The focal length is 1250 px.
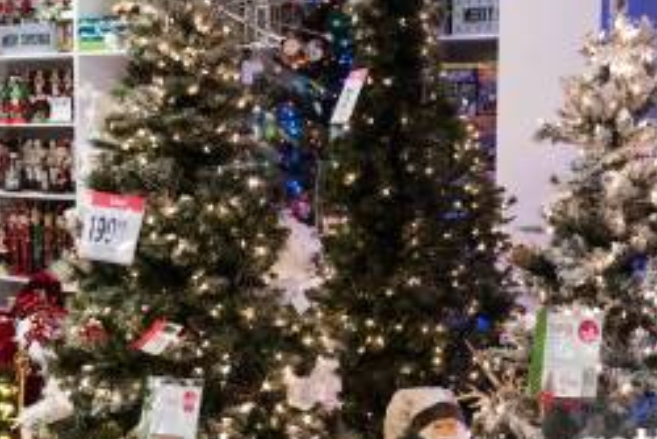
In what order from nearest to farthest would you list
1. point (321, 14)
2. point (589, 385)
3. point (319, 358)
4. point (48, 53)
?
point (589, 385)
point (319, 358)
point (321, 14)
point (48, 53)

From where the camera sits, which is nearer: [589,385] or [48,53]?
[589,385]

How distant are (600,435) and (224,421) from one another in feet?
3.33

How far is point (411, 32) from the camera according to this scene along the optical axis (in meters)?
4.44

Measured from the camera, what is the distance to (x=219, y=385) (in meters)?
3.45

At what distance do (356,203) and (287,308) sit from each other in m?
0.92

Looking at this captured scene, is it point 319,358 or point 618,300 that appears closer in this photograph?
point 618,300

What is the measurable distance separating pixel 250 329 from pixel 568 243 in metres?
0.90

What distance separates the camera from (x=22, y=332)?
14.6 feet

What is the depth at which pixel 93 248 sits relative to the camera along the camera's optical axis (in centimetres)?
344

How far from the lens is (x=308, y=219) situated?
17.1 ft

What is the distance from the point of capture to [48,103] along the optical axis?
24.3ft

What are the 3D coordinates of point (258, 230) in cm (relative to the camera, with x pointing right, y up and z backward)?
(-19, -3, -352)

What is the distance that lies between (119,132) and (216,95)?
0.29 metres

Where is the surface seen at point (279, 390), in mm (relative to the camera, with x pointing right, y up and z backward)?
(-136, -480, -3504)

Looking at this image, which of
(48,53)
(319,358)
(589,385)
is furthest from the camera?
(48,53)

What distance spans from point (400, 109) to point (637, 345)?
1.47 m

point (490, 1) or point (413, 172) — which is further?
point (490, 1)

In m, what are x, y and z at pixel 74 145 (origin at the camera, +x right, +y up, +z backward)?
(-1.45, 0.42, -7.35)

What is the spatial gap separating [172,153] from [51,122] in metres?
4.04

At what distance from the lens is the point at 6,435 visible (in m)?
4.23

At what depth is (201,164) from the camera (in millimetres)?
3532

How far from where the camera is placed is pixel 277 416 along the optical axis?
3.49 meters
